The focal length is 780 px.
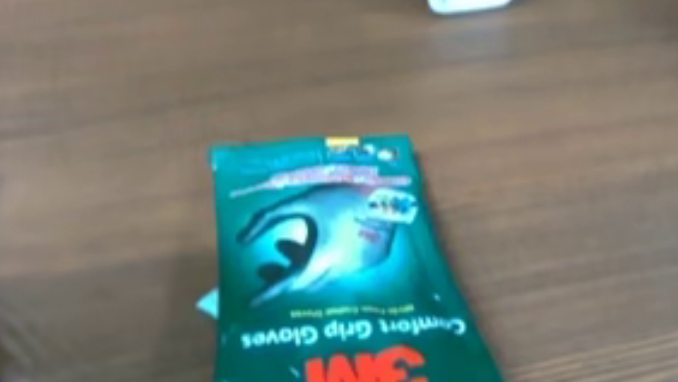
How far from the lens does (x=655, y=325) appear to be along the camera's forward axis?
45.5cm

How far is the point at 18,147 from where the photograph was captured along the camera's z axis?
563 millimetres

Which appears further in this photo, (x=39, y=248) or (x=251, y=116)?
(x=251, y=116)

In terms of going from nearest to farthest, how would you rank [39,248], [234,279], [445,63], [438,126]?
[234,279] < [39,248] < [438,126] < [445,63]

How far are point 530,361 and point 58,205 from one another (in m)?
0.313

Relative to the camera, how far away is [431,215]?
0.519 metres

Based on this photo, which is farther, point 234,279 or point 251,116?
point 251,116

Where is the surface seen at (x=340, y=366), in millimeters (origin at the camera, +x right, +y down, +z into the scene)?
(1, 82, 376)

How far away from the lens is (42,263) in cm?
48.8

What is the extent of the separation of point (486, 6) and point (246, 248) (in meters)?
0.375

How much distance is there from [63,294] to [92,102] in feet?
0.596

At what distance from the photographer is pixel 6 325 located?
45.5cm

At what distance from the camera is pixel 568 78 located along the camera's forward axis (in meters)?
0.629

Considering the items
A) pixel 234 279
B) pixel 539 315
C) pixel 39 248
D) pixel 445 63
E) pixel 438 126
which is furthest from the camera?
pixel 445 63

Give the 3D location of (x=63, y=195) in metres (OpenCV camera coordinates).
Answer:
(-0.180, 0.002, 0.528)

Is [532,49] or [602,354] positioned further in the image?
[532,49]

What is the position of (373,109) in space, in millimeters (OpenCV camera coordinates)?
(27, -63, 595)

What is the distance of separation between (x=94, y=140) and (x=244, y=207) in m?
0.156

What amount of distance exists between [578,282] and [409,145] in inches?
5.68

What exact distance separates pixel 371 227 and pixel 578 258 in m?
0.139

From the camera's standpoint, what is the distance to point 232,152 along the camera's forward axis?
529mm

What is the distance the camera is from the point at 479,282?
1.566ft

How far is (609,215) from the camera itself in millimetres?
518
